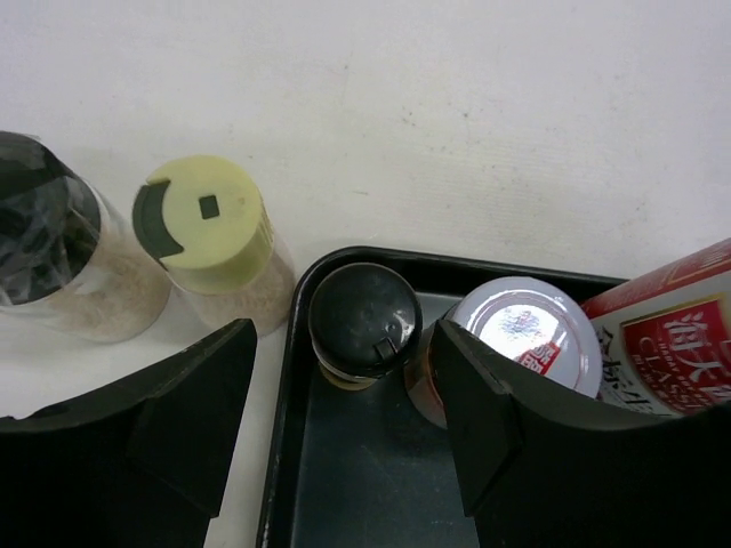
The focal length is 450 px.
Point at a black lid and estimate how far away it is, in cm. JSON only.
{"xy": [363, 307], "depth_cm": 15.8}
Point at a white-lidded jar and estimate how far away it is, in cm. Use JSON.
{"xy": [201, 223], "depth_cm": 16.2}
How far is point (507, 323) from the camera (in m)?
0.171
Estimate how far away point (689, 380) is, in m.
0.152
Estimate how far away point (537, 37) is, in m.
0.342
